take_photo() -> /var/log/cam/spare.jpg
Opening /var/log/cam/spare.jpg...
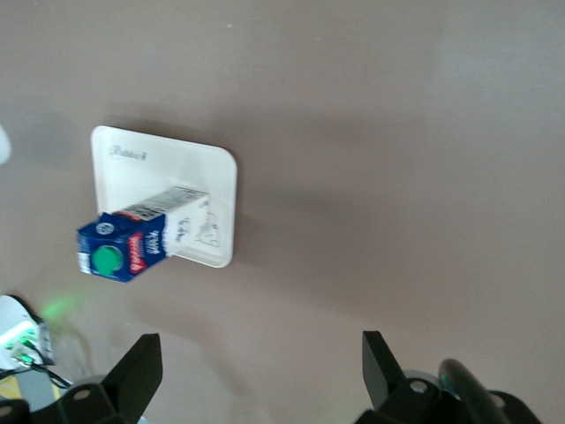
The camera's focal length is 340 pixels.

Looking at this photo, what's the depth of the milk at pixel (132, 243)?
The distance from the camera to the milk at pixel (132, 243) is 449 millimetres.
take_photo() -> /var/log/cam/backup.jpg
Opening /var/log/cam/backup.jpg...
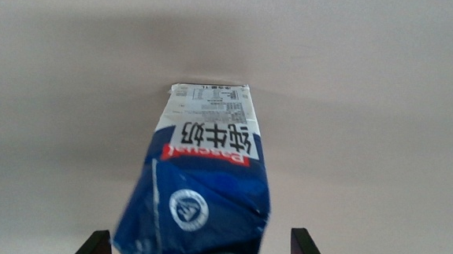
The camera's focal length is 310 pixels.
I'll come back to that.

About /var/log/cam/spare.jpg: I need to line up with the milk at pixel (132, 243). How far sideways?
The off-center distance of the milk at pixel (132, 243) from the gripper centerline is 187 millimetres to the left.
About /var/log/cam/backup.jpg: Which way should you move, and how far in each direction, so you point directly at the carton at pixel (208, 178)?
Lining the jaws up with the carton at pixel (208, 178) requires a translation of 4 millimetres to the right and 36 millimetres up.
